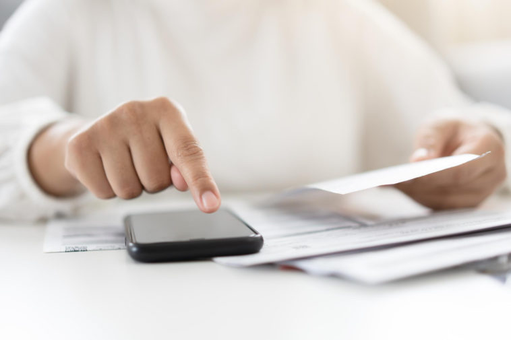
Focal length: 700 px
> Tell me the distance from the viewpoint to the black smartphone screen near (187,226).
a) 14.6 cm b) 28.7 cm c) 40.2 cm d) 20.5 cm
c
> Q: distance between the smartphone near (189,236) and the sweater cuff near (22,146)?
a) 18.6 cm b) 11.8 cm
a
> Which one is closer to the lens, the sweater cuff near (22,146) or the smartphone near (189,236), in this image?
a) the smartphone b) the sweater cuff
a
